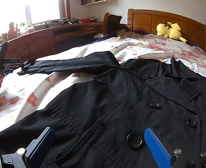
Q: If you measured straight from the headboard at pixel 148,19 to the bed at pixel 14,93 with a ruler, what would you get?
A) 242 millimetres B) 469 millimetres C) 909 millimetres D) 1762 millimetres
A: D)
Q: Judging from the image, how far is the spot at 94,97 from the spot at 169,95?
A) 1006 millimetres B) 175 millimetres C) 314 millimetres D) 562 millimetres
A: B)
Q: Under 3000 millimetres from the camera, the headboard at pixel 148,19?
A) No B) Yes
A: B)
